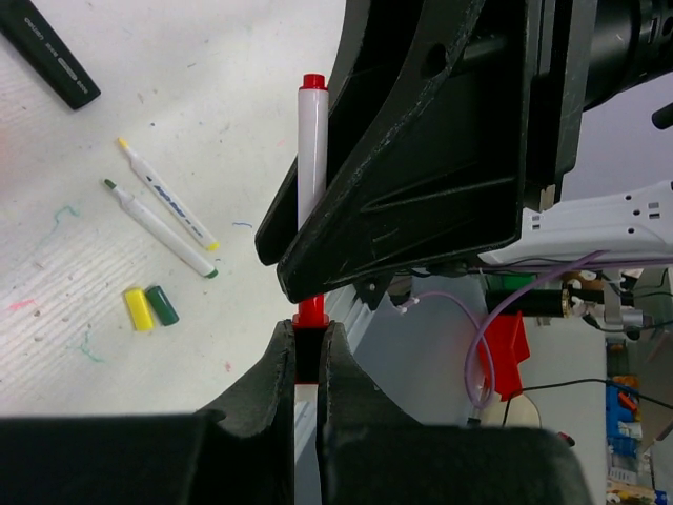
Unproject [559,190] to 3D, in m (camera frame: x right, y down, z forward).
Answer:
(0.074, -0.022, 0.138)

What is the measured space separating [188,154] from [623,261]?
1.543ft

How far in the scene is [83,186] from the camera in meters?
0.275

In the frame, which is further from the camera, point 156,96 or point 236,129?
point 236,129

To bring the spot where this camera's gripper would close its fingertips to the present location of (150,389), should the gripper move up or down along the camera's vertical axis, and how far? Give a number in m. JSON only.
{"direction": "down", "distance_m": 0.077}

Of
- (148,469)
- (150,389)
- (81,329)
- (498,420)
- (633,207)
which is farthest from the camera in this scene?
(498,420)

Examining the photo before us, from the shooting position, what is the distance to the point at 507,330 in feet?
2.981

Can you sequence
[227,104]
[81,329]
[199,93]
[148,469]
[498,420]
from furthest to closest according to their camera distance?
[498,420]
[227,104]
[199,93]
[81,329]
[148,469]

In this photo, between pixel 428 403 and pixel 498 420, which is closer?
pixel 428 403

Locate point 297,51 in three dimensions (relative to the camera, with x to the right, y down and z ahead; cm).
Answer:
(-5.3, -23.6, 47.0)

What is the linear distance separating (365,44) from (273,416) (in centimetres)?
12.6

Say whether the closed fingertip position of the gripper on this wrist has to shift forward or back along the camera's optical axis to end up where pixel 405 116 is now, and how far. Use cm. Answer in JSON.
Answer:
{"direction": "back", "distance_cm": 3.3}

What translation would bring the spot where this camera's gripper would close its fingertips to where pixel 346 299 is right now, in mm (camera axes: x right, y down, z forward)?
(13, 31, 372)

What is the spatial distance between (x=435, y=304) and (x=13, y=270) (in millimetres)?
627

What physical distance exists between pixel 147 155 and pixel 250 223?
0.114 metres

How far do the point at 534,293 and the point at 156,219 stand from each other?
852mm

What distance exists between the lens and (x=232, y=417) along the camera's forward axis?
69 mm

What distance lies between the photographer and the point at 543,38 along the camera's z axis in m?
0.114

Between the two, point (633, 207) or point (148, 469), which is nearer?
point (148, 469)

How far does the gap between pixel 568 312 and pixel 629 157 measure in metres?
0.386

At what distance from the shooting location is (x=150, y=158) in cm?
31.6

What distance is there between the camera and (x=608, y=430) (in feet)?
7.478

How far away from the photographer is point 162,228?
31.4cm

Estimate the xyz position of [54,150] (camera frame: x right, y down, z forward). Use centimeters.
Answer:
(-18.7, -6.8, 26.2)

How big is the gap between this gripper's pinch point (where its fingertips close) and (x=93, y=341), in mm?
209

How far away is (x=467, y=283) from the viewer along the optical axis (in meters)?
0.901

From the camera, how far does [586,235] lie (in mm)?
445
